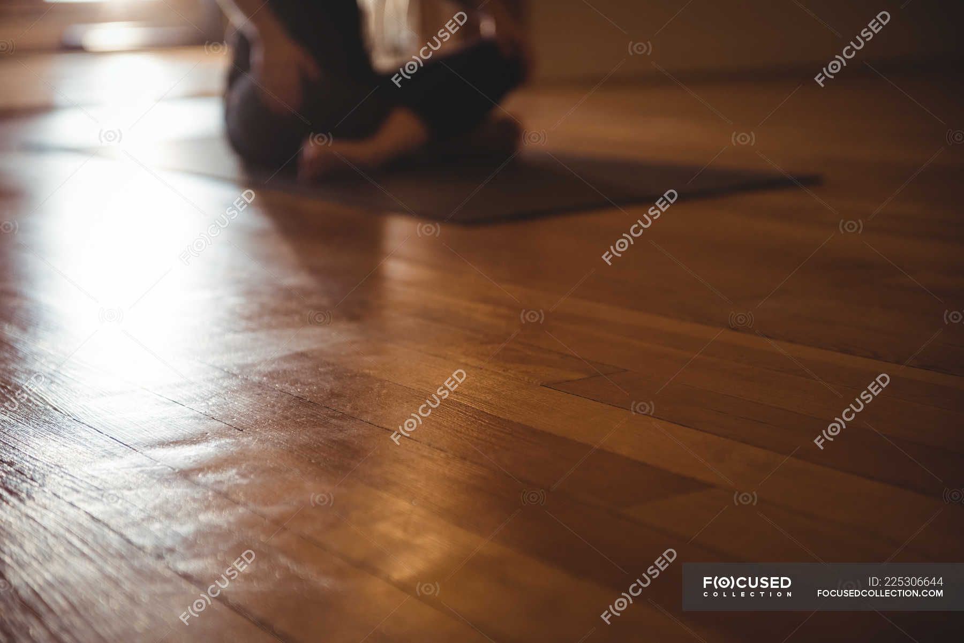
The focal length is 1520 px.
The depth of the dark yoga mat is 3.01 m.
